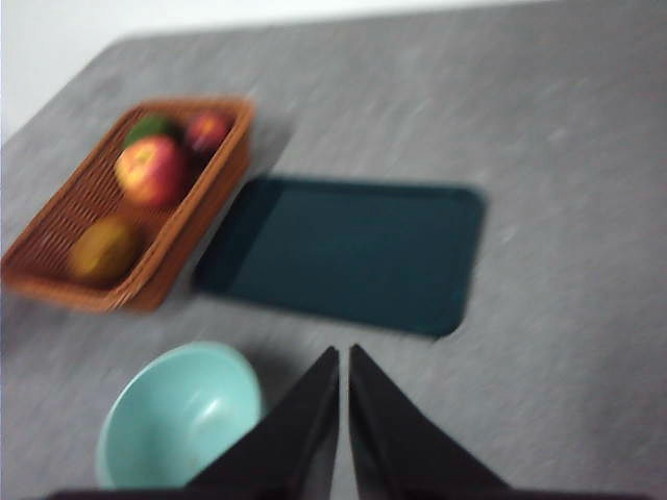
Point (177,263) appears at a camera distance of 475 mm.
Point (20,220) appears at a camera distance of 632 mm.
Point (372,56) appears at a camera distance of 633 mm.
Point (291,251) appears at a camera distance of 461 mm.
Point (8,252) appears at a camera distance of 490 mm.
Point (460,180) appears at a camera distance of 459 mm.
The distance from the camera to point (78,182) is 546 mm.
Between point (8,252) and point (460,180), the distance is 468 mm.
